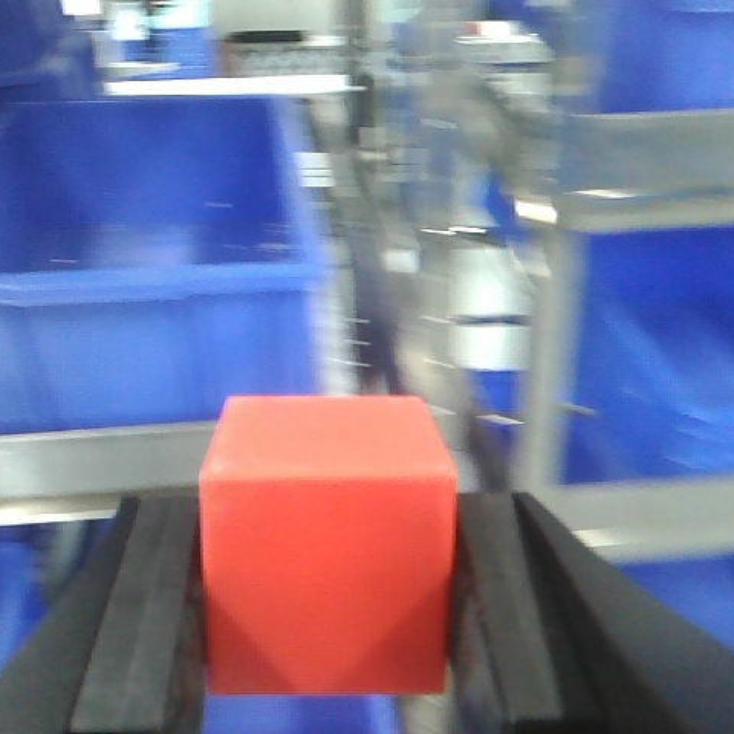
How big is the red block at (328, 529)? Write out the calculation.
Actual size ≈ 4.2 cm
Edge pixels: (328, 398), (328, 693)
Size in pixels = 693 − 398 = 295 px
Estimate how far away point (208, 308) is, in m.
0.599
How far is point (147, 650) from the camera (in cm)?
8.1
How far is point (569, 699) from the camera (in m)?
0.078
